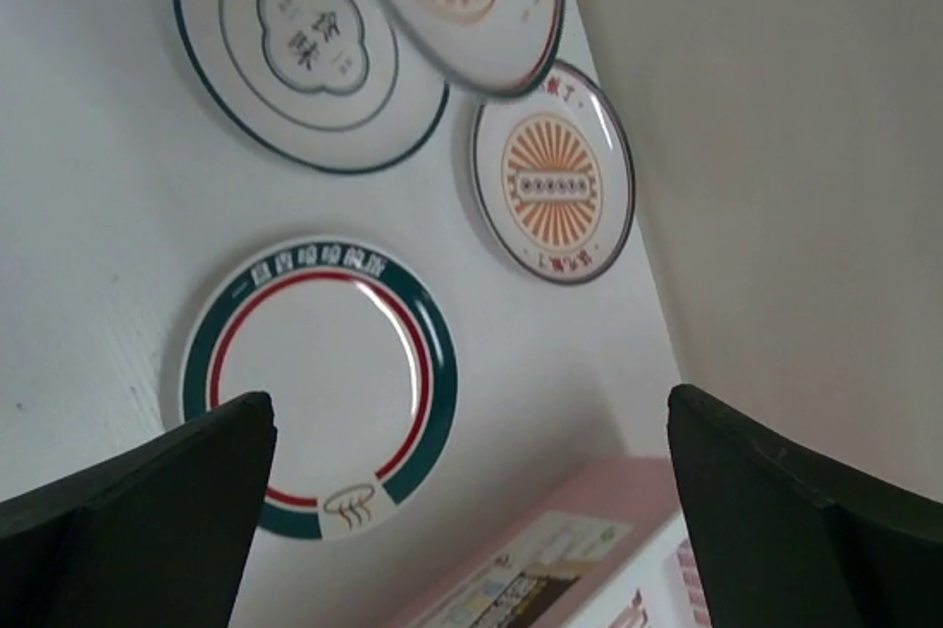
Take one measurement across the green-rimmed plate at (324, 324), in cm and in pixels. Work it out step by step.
Physical span: about 18.0 cm
Edges: (240, 266), (409, 497)
Span in pixels = sqrt((409 - 240)^2 + (497 - 266)^2) = 286 px
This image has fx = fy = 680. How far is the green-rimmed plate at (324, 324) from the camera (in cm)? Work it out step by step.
Distance from the camera = focal length * physical span / span in pixels = 680 * 18.0 / 286 = 42.8 cm
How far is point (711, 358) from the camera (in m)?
0.629
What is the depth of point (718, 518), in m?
0.116
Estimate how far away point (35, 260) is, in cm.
32.2
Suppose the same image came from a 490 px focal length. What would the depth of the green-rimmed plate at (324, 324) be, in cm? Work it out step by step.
Distance from the camera = focal length * physical span / span in pixels = 490 * 18.0 / 286 = 30.8 cm
